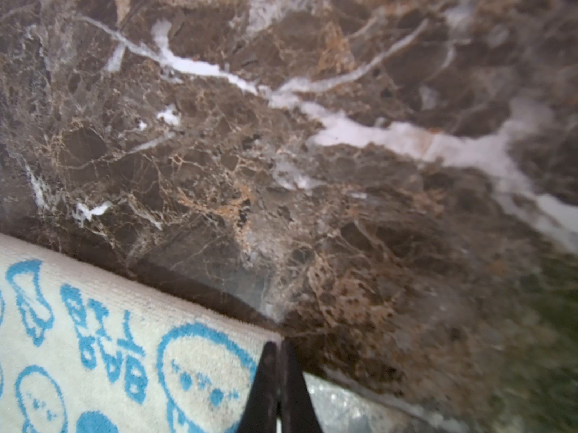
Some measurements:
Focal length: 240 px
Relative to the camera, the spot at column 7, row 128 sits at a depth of 14.3 cm.
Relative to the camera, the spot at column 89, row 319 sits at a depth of 11.8 cm.
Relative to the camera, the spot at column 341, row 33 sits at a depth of 8.1 cm.
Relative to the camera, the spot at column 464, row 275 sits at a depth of 7.7 cm.
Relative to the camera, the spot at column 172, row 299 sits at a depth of 10.9 cm.
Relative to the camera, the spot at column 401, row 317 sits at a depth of 8.4 cm.
